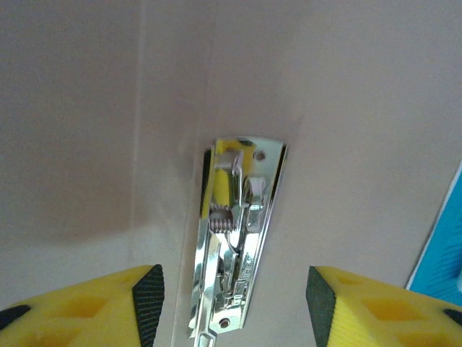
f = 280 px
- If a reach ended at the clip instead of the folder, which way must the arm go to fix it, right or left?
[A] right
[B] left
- B
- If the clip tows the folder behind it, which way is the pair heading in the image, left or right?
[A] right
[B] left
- A
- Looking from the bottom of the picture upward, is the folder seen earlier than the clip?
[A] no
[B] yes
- A
